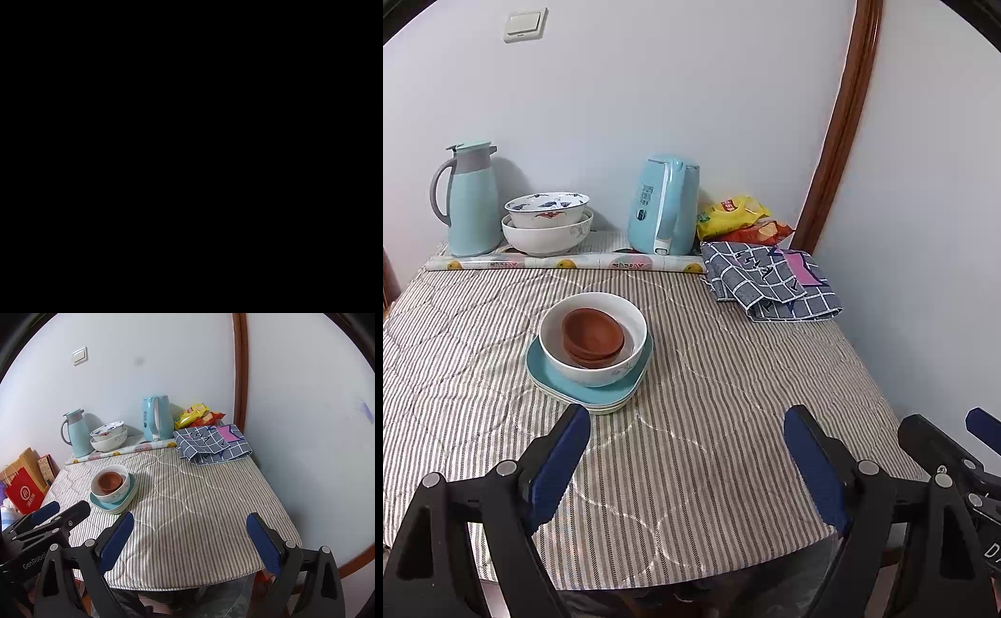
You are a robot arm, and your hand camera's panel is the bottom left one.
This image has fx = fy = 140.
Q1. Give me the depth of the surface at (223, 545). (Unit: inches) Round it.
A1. roughly 11 in

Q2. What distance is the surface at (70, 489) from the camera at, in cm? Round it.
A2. roughly 43 cm

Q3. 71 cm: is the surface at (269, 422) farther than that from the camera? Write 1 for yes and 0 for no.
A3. 0

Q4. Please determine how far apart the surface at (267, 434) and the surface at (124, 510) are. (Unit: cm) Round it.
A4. roughly 62 cm

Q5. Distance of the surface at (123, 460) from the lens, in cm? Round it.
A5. roughly 55 cm

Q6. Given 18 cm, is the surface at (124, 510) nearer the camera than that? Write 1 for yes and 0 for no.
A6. 0

